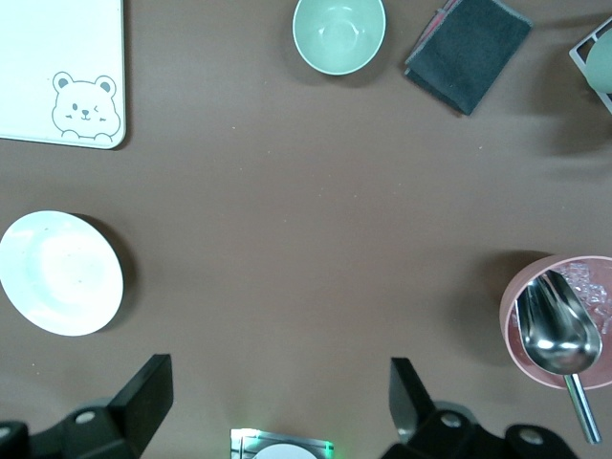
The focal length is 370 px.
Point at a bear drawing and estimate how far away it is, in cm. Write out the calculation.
Pixel: (83, 112)
Endpoints: (83, 136), (88, 81)
Apparent span = √((88 − 83)² + (136 − 81)²) = 55 px
Physical span ≈ 8.7 cm
Depth = focal length × physical span ÷ apparent span = 370 × 8.7 ÷ 55 = 58.5 cm
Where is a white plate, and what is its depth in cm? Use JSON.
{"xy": [60, 268], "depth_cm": 65.0}
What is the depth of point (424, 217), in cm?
57.6
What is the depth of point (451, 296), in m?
0.601
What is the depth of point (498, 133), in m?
0.537
